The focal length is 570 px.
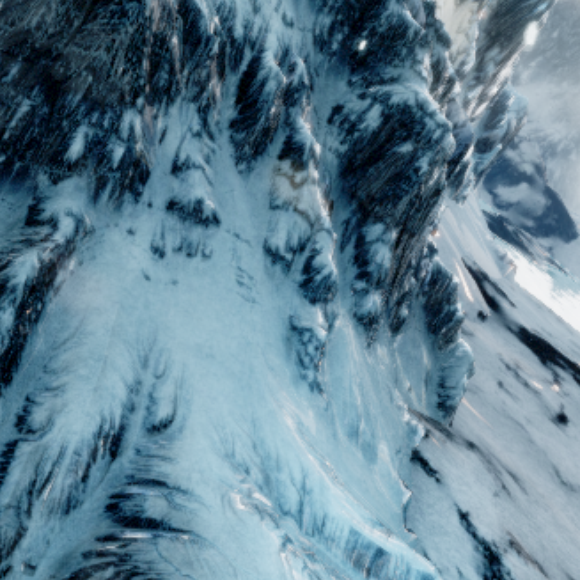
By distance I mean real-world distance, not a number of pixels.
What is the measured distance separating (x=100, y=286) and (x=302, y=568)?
2.27m

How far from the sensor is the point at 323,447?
5219 mm

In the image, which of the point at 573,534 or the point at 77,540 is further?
the point at 573,534

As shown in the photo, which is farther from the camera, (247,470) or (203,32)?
(203,32)

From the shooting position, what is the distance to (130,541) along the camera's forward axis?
3.19 meters

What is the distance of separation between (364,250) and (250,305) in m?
2.21

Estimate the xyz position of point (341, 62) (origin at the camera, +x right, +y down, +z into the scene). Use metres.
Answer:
(0.64, -2.93, 7.19)

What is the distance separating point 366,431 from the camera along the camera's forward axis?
6.06 meters

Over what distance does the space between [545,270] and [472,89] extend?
58.7ft

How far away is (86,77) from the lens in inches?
154

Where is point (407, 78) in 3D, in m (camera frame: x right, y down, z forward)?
(1.49, -2.76, 7.44)

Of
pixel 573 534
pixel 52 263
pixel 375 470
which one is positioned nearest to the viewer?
pixel 52 263

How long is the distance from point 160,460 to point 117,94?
8.76ft

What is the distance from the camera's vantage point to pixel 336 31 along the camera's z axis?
23.3 ft

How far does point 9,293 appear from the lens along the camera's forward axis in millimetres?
3099

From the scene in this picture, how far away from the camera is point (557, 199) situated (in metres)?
51.8

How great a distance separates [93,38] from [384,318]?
16.3 feet

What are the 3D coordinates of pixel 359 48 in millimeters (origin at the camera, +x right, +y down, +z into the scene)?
(873, -3139, 7278)

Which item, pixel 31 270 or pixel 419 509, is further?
pixel 419 509

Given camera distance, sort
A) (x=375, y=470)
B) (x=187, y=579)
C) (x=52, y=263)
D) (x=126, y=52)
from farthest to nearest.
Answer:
(x=375, y=470) → (x=126, y=52) → (x=52, y=263) → (x=187, y=579)

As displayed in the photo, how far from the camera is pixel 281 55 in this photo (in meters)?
6.13

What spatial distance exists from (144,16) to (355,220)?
3682 millimetres

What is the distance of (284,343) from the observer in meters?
5.35
